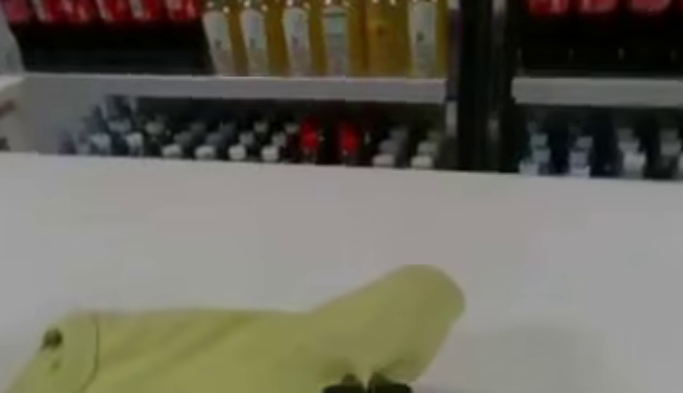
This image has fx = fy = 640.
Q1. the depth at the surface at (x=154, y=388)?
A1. 34.6 centimeters.

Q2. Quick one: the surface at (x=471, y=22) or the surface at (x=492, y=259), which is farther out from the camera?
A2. The surface at (x=471, y=22).

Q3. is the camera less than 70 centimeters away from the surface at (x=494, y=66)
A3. No.

